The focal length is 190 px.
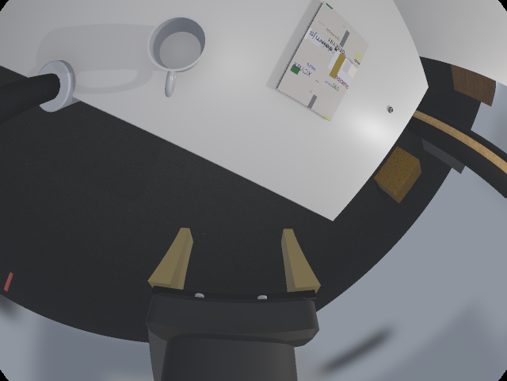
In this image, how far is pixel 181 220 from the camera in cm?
121.5

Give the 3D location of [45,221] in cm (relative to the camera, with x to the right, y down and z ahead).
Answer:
(-154.3, 23.2, 81.6)

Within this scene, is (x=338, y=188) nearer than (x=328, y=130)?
No

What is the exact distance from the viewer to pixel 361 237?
2304 millimetres

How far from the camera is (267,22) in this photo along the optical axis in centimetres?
24.0

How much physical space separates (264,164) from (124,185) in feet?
3.09

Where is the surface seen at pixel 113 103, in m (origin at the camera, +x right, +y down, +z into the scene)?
(-0.231, -0.143, 0.238)

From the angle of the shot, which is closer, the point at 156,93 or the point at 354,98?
the point at 156,93

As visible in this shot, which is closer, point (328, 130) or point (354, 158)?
point (328, 130)

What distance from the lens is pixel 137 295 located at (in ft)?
5.16

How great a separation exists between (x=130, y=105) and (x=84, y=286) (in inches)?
85.48

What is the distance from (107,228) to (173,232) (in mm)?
495

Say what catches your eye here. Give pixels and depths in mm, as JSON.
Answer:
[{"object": "book", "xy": [323, 62], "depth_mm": 298}]

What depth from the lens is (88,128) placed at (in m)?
0.70

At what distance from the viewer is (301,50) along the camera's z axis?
275 mm

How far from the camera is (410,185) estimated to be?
147.3 centimetres

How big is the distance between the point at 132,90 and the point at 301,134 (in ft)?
1.10

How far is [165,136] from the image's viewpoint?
0.996 ft
